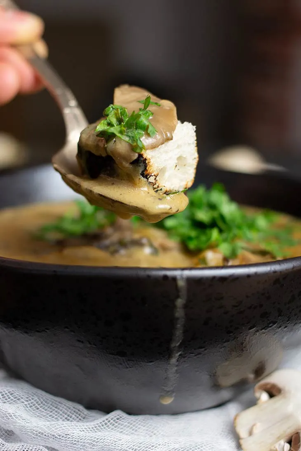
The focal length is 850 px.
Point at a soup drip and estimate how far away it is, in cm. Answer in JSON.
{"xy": [175, 343], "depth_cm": 28.7}
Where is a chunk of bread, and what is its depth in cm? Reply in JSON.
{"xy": [172, 161], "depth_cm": 31.4}
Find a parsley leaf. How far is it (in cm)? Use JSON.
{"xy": [128, 124], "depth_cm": 29.7}
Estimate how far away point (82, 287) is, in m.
0.28
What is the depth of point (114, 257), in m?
0.36
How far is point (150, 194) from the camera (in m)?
0.31
